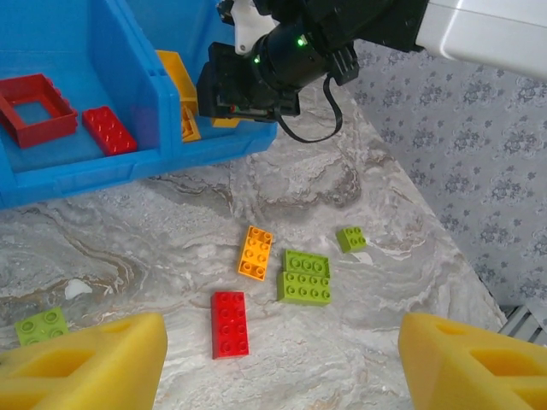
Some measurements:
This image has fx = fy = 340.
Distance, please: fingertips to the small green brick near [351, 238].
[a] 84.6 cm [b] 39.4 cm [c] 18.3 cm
b
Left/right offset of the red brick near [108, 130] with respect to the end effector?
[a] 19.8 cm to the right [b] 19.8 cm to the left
b
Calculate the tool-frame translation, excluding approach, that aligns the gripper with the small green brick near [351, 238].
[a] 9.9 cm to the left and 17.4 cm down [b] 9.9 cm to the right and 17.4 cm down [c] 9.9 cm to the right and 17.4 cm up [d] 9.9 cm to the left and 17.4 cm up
b
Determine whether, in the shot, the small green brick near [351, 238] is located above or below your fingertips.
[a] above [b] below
a
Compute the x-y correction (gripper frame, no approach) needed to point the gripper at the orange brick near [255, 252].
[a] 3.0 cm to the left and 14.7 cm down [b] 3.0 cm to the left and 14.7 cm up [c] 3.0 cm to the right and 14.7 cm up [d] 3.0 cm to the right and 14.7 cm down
a
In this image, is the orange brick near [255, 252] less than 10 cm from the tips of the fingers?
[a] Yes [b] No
b
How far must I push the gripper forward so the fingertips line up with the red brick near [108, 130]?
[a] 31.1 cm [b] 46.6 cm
a
